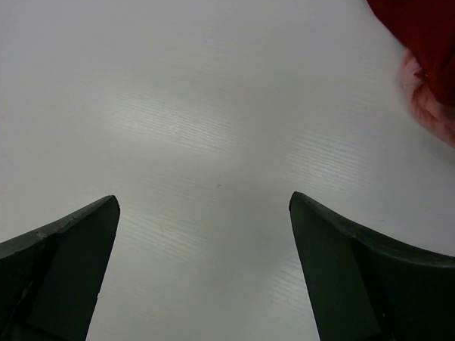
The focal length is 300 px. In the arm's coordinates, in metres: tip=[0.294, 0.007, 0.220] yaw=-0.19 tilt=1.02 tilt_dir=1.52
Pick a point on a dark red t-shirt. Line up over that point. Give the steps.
Dark red t-shirt: at (417, 23)
Where the gripper would land: (249, 201)
Error right in the image ≈ 0.168 m
Error up in the image ≈ 0.162 m
Image right, in the arm's axes = (cos(yaw), sin(yaw)) = (cos(-0.19), sin(-0.19)) = (0.982, -0.189)
Image up, in the arm's axes = (-sin(yaw), cos(yaw)) = (0.189, 0.982)
Move = error right × image right + error up × image up = 0.168 × (0.982, -0.189) + 0.162 × (0.189, 0.982) = (0.196, 0.127) m
Goal = tip + move = (0.294, 0.007) + (0.196, 0.127) = (0.490, 0.134) m
Distance to move = √(0.196² + 0.127²) = 0.234 m
Already lined up (within 0.02 m)? 0.234 ≥ 0.02, so no
